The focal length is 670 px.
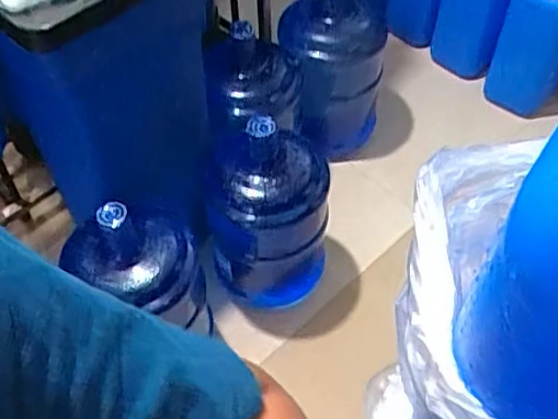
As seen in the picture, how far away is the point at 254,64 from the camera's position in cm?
160.0

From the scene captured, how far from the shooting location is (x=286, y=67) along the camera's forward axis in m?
1.70

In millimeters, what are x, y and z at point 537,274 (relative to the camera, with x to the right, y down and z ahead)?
(78, 20, 203)

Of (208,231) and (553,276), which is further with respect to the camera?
(208,231)

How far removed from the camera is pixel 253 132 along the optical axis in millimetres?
1284

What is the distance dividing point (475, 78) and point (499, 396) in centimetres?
197.7

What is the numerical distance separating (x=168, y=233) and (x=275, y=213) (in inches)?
8.23

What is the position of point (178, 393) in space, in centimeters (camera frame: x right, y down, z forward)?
(-4.1, 7.4, 27.1)

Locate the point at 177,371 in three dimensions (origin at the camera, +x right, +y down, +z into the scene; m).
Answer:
(-0.042, 0.067, 0.277)

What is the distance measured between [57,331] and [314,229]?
110.8 cm

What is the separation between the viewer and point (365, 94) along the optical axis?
5.500ft

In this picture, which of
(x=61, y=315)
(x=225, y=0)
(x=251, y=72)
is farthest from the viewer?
(x=225, y=0)

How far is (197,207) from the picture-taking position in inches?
55.08

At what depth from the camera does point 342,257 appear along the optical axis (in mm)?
1677

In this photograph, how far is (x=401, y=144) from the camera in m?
1.97

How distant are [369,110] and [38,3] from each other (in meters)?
0.96

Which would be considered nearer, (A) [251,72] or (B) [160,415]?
(B) [160,415]

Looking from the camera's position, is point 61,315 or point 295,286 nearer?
point 61,315

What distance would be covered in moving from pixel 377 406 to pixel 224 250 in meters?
0.93

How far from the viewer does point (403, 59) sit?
225.5 centimetres

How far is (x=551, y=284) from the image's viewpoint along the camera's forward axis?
199mm

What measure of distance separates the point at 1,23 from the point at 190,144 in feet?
1.64

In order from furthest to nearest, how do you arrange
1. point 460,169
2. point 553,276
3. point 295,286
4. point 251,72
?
point 251,72, point 295,286, point 460,169, point 553,276
